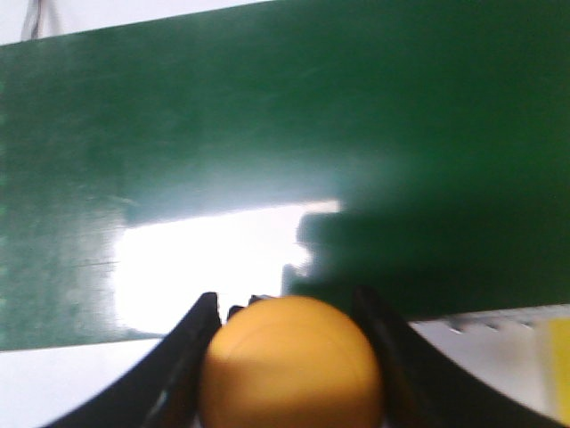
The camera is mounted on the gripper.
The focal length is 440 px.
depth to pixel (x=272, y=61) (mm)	197
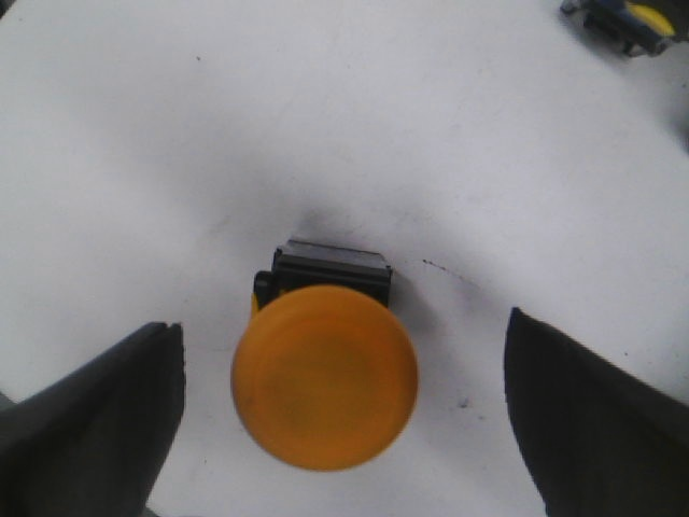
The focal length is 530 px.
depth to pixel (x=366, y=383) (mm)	106
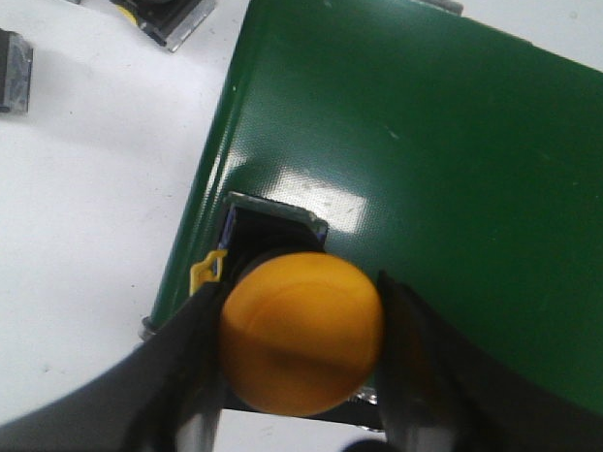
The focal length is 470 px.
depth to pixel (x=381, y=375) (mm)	118
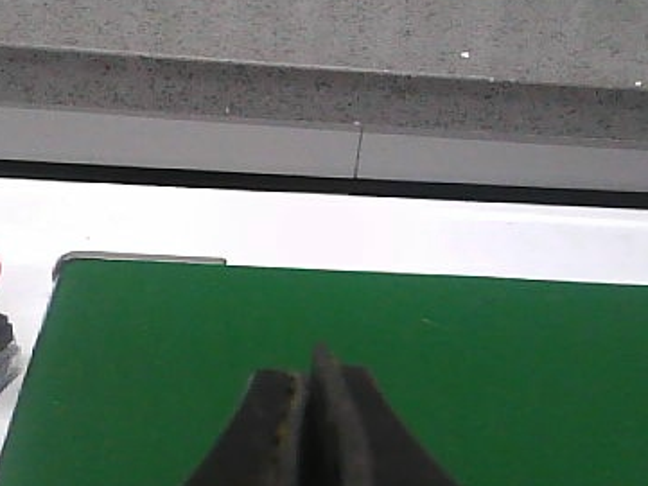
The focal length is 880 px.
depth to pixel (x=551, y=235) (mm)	589
